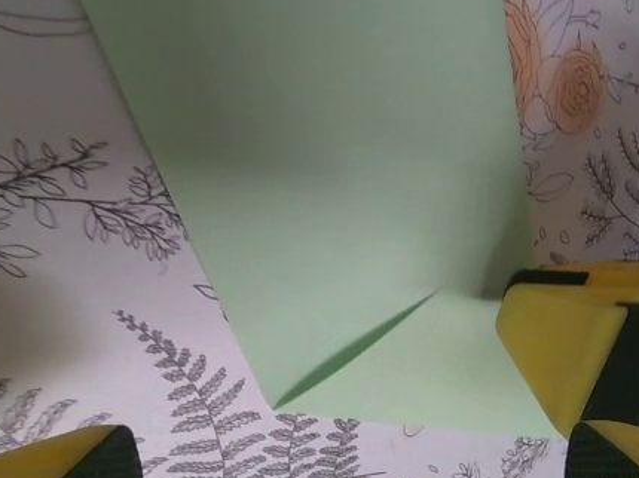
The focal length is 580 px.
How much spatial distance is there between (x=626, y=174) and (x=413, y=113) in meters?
0.11

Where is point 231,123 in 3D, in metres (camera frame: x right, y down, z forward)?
(-0.018, -0.023, 0.118)

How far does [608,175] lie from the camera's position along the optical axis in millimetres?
202

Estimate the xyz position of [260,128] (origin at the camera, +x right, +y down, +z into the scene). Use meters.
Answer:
(-0.012, -0.023, 0.122)

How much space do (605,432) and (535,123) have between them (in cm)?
11.3

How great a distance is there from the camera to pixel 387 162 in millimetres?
143

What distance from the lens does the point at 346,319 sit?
0.15 metres

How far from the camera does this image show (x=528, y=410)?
20.5 cm

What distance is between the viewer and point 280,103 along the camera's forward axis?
0.12 meters

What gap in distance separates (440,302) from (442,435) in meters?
0.05

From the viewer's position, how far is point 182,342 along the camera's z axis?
0.12m

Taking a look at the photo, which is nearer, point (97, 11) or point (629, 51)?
point (97, 11)

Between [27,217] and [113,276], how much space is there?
0.062 ft

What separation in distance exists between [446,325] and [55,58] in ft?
0.40

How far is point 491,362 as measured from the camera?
7.32 inches

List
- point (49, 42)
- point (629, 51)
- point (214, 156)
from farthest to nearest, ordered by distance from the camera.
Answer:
point (629, 51) > point (214, 156) > point (49, 42)

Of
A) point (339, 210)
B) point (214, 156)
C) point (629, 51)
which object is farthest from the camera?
point (629, 51)

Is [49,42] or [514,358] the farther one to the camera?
[514,358]

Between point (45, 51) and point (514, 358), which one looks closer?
point (45, 51)

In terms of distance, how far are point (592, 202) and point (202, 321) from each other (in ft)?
0.48

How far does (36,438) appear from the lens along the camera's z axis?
0.362 ft

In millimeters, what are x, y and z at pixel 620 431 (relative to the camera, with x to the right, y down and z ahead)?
(44, 28, 82)

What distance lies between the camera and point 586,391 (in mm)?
133
